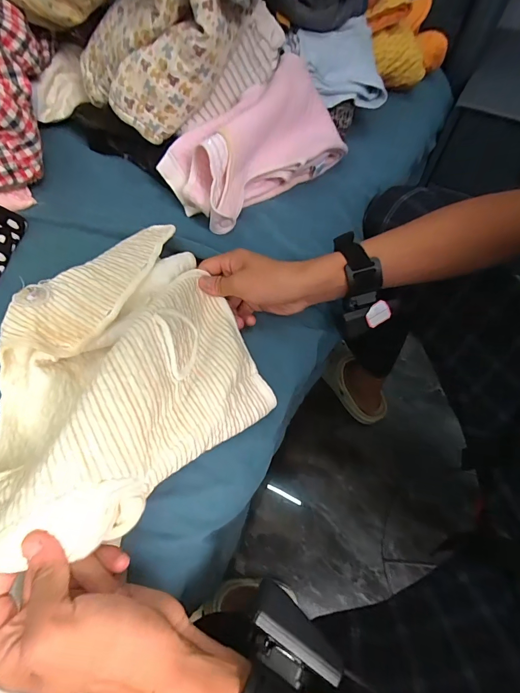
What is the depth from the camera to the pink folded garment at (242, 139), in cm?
50.9
